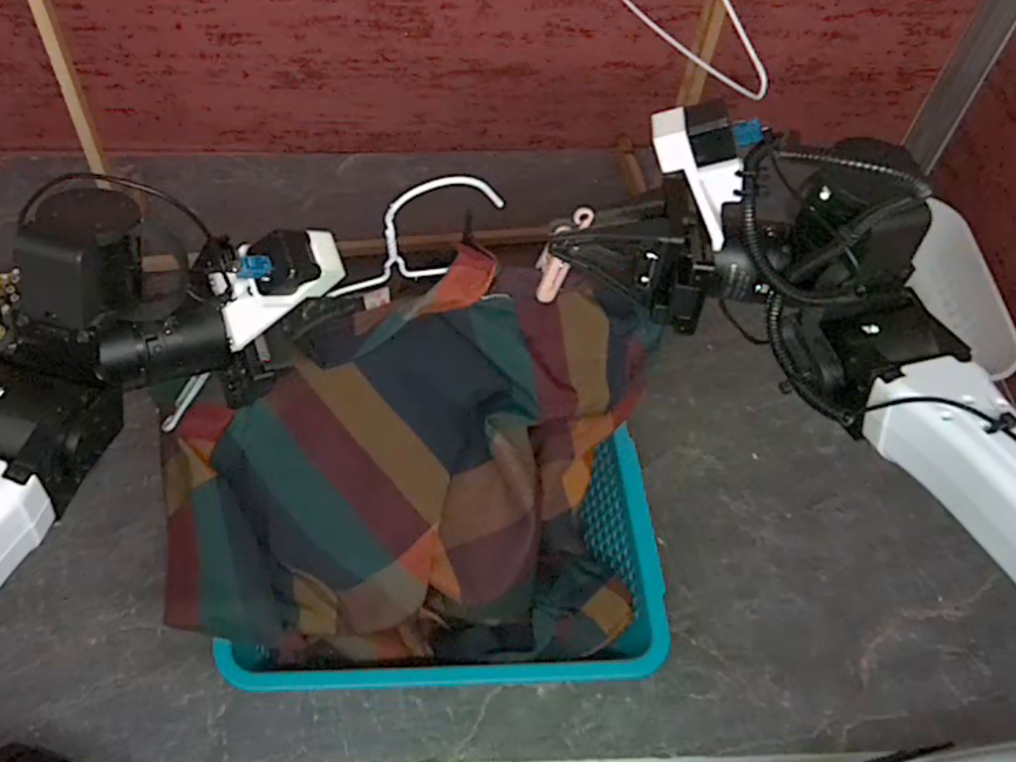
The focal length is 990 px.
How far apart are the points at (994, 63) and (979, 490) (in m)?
0.771
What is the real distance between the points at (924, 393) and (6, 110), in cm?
105.0
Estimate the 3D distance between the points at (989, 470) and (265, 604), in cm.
46.3
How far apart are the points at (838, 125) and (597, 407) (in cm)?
68.7
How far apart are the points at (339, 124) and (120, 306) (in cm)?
69.3
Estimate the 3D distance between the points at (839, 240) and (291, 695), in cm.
57.3
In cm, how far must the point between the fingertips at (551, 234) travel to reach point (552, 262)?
2.1
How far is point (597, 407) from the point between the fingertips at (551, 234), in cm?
14.1
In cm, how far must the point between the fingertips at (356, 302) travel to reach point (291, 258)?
14.2
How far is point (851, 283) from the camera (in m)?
0.608
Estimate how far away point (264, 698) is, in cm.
83.2
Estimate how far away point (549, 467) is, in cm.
76.4
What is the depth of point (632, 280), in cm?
67.5
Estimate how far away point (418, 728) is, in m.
0.822
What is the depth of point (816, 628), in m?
0.879
